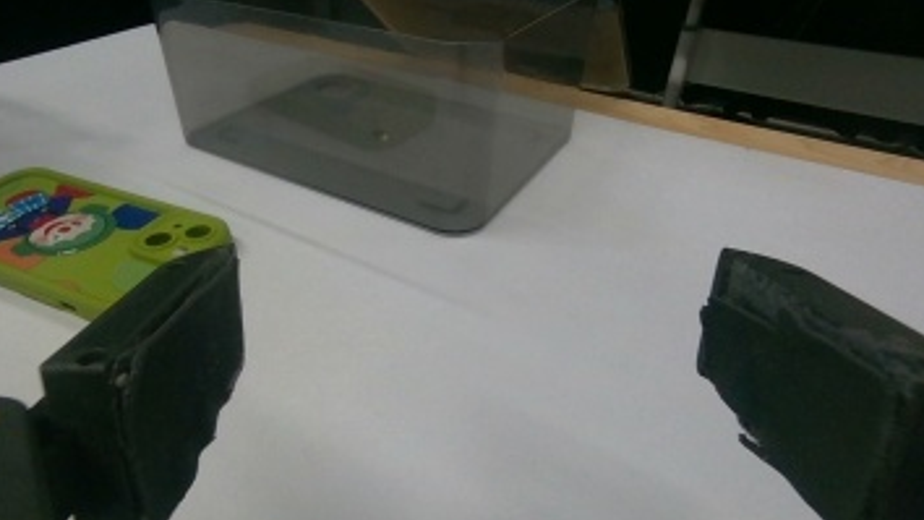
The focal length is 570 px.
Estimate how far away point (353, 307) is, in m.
0.249
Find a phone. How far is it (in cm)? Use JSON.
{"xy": [50, 233], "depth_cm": 27.3}
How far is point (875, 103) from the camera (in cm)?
139.8
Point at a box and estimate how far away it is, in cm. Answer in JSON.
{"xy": [358, 64], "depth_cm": 26.7}
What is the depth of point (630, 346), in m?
0.231
